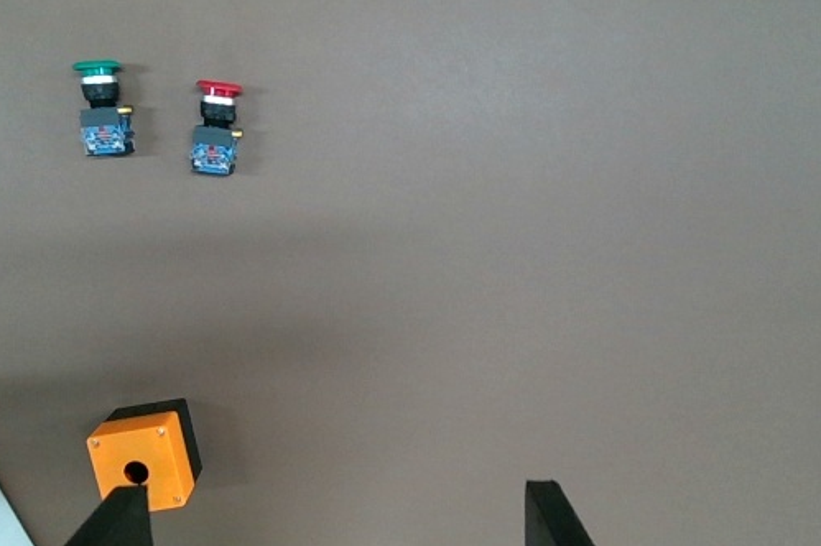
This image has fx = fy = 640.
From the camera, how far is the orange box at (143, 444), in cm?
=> Close to 55.4 cm.
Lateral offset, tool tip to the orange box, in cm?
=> 19.2 cm to the left, more or less.
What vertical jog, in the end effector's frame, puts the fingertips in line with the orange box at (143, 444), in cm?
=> Go 14.4 cm down.
